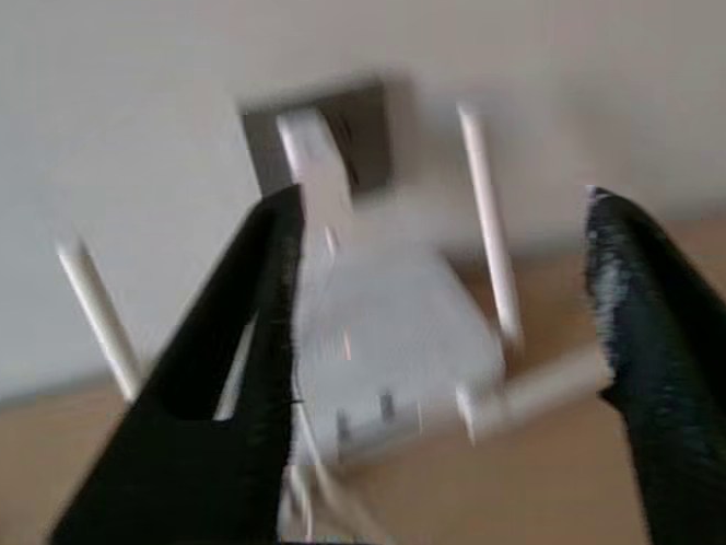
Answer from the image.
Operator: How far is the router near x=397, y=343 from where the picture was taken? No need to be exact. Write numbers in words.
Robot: five hundred five millimetres
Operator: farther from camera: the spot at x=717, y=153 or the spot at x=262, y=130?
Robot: the spot at x=717, y=153
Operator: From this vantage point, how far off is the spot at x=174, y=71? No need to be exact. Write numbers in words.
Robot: three hundred sixty-nine millimetres
